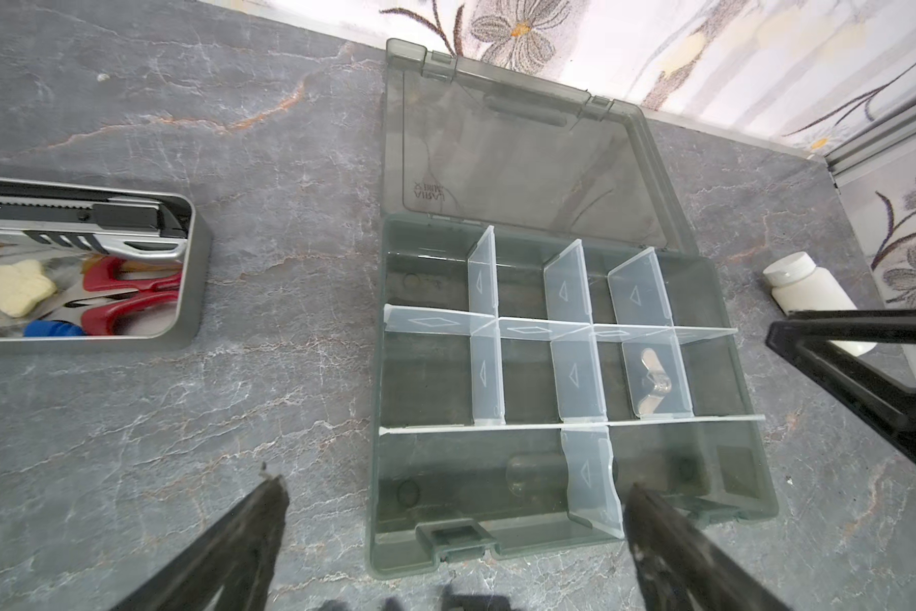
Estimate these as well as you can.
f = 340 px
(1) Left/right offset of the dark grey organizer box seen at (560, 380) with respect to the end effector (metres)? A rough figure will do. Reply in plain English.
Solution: The lateral offset of the dark grey organizer box seen at (560, 380) from the gripper fingertips is 0.09 metres to the right.
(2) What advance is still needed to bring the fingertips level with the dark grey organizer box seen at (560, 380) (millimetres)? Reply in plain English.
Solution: Moving straight along its axis, the tool tip reaches the level of the dark grey organizer box seen at (560, 380) after 152 millimetres.
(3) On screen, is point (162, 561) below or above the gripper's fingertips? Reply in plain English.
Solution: Point (162, 561) appears below the gripper's fingertips in the photo.
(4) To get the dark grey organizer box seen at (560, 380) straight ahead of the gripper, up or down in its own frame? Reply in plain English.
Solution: In the gripper's frame, the vertical direction toward the dark grey organizer box seen at (560, 380) is down.
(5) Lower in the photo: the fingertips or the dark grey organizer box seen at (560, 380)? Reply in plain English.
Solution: The fingertips are lower in the photo.
